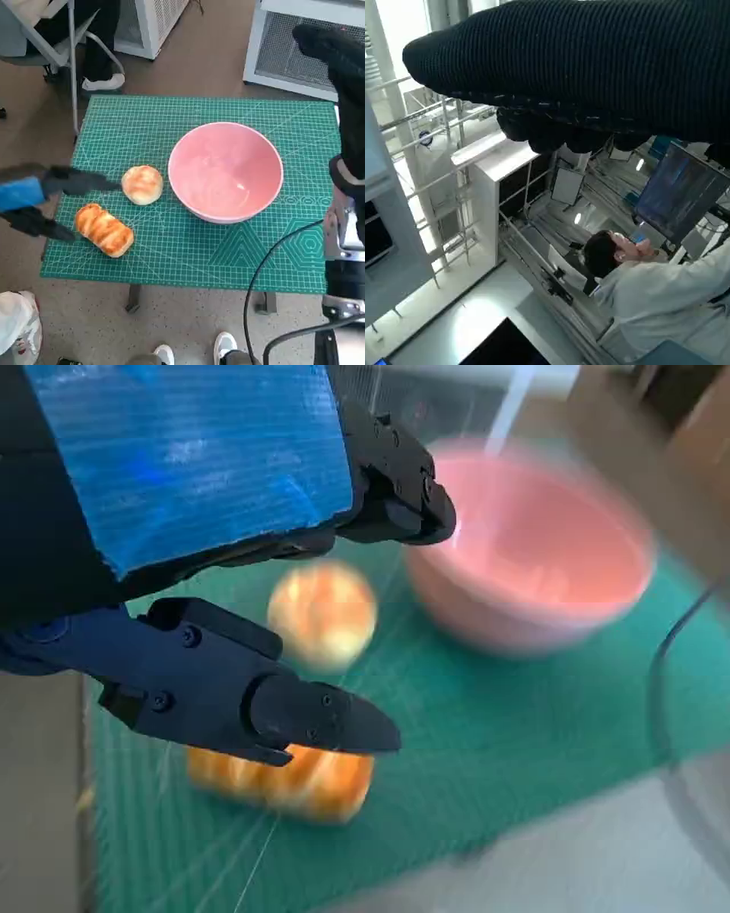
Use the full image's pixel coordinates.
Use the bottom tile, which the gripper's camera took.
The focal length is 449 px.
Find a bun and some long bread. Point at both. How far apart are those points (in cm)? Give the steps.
Bun: at (321, 613), depth ≈ 30.4 cm
Long bread: at (286, 782), depth ≈ 23.6 cm
Gap across the image ≈ 9.4 cm
Depth gap = 30.4 − 23.6 = 6.8 cm
Distance = √(gap across the image² + depth gap²) = √(9.4² + 6.8²) = 11.6 cm
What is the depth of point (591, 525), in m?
0.385
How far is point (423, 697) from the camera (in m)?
0.332
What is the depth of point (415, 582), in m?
0.360
